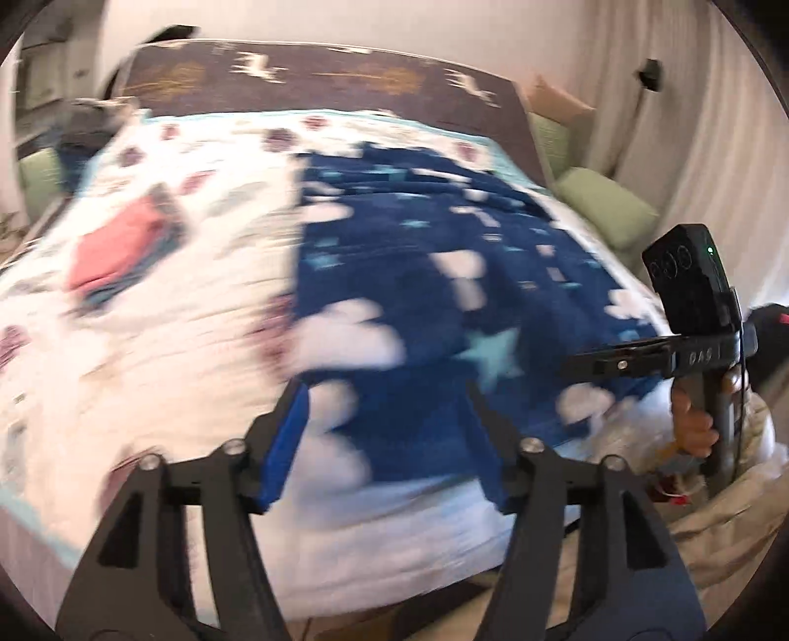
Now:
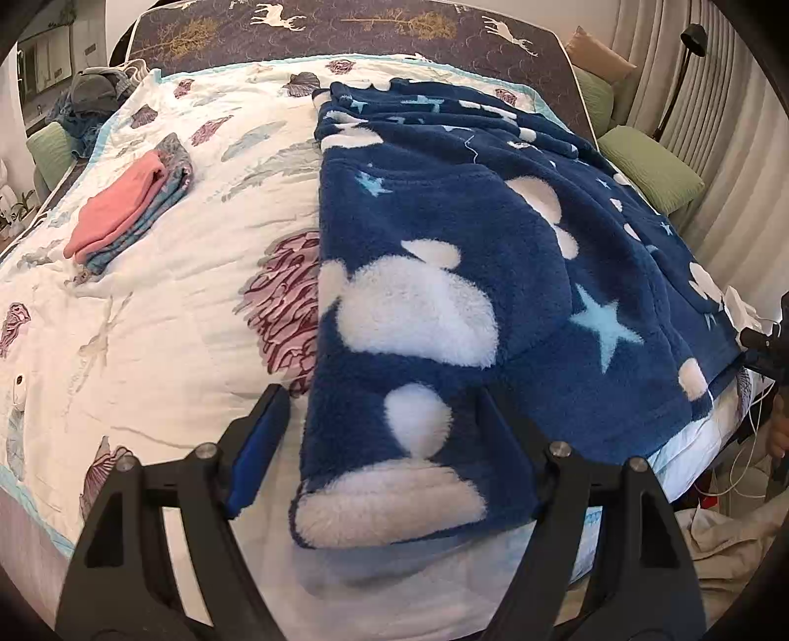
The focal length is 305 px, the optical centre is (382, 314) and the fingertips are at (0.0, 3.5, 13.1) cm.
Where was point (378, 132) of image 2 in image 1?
[347, 206]
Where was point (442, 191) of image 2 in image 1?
[383, 263]
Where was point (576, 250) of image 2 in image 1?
[484, 301]
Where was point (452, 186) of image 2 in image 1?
[391, 259]
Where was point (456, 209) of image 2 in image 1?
[392, 278]
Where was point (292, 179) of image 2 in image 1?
[277, 243]
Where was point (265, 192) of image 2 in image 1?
[255, 253]
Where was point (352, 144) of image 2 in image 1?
[325, 218]
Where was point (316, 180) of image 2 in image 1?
[297, 245]
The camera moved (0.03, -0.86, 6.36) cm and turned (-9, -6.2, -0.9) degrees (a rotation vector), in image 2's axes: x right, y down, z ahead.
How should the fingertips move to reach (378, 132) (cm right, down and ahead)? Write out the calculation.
In image 1: (347, 206)
Lens distortion: too large to triangulate
Depth ≈ 24.1 cm
Right of the camera ≈ -0.3 cm
Down from the camera ≈ -16.5 cm
Offset = (right, down, depth) - fingertips = (-0.3, -16.5, 24.1) - (0.0, 3.5, 13.1) = (-0.3, -20.0, 11.0) cm
If I closed now, would that point be between the fingertips? no
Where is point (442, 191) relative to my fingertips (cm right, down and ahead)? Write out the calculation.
In image 1: (383, 263)
Lens distortion: too large to triangulate
Depth ≈ 15.9 cm
Right of the camera ≈ 3.4 cm
Down from the camera ≈ -6.9 cm
Offset = (right, down, depth) - fingertips = (3.4, -6.9, 15.9) - (0.0, 3.5, 13.1) = (3.4, -10.4, 2.8) cm
If I closed now, would that point be between the fingertips? no
